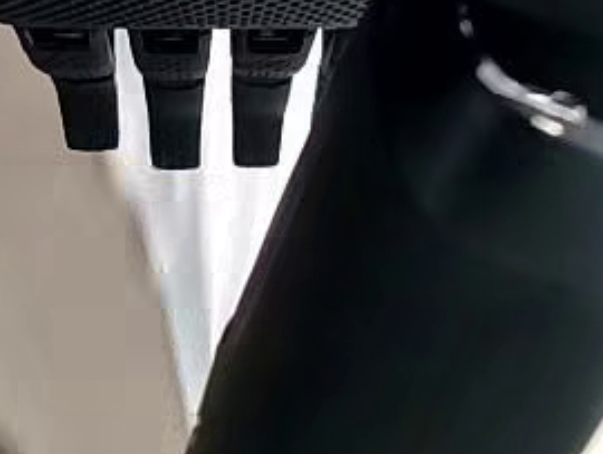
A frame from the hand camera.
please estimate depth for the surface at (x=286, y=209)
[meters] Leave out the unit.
0.079
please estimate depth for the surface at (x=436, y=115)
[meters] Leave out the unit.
0.061
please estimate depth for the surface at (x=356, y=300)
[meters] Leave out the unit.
0.070
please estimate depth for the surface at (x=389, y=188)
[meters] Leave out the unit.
0.065
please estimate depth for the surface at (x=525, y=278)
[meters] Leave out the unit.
0.066
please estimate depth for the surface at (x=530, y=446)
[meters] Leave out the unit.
0.077
